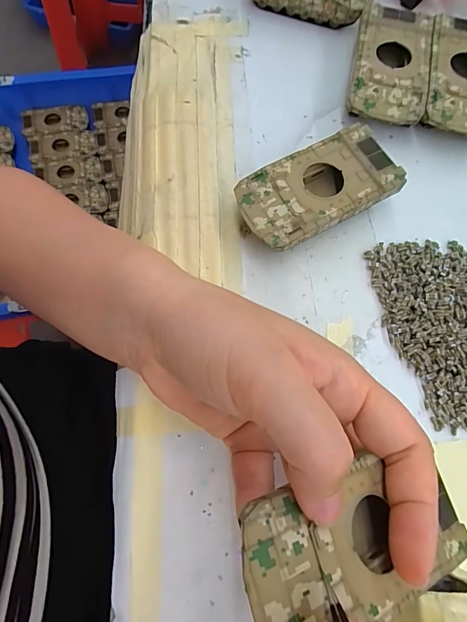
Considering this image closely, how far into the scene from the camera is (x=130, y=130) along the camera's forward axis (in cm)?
27.3

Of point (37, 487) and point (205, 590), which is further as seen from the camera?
point (37, 487)

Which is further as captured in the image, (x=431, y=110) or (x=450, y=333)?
(x=431, y=110)

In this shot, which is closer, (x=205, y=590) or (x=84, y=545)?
(x=205, y=590)

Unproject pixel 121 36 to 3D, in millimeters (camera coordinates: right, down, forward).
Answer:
(-359, -877, 1220)

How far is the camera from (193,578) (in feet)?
0.594

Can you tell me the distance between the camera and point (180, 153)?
0.819ft

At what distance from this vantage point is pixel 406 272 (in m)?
0.229

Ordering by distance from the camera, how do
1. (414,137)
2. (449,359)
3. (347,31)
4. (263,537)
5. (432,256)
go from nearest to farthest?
(263,537)
(449,359)
(432,256)
(414,137)
(347,31)

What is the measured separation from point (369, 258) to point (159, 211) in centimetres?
13.3

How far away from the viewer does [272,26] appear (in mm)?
300

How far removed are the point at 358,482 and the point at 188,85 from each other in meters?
0.271

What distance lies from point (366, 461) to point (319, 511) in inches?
1.42

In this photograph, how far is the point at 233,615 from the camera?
6.96 inches

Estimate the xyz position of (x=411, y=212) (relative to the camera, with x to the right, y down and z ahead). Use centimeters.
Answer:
(11.8, -6.5, 25.1)

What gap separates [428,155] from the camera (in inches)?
10.37

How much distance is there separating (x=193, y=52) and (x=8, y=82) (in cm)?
43.6

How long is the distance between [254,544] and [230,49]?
0.320m

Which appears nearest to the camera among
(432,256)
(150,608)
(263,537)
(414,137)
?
(263,537)

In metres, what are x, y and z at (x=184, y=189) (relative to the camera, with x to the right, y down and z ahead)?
(-0.031, -0.076, 0.240)

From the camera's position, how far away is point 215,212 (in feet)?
0.782

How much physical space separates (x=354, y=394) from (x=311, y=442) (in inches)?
1.68

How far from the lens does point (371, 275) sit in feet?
0.766
